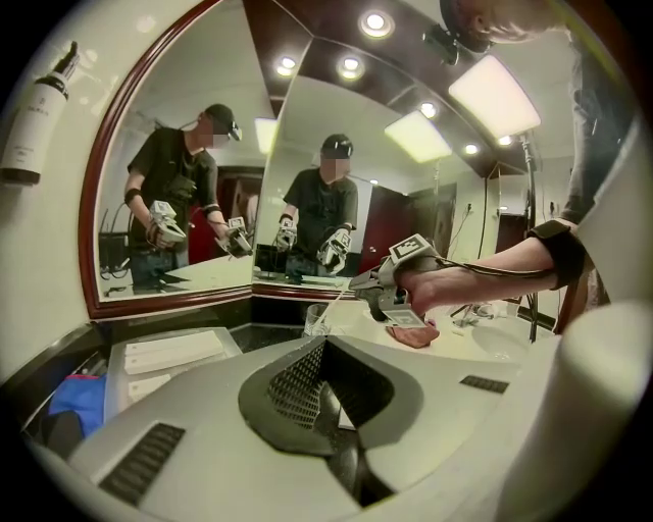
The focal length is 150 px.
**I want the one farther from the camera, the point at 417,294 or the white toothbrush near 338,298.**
The more distant is the white toothbrush near 338,298.

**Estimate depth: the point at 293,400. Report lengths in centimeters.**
Estimated at 6 cm.

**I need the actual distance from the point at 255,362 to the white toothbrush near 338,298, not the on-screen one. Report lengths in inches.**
It comes to 17 in.

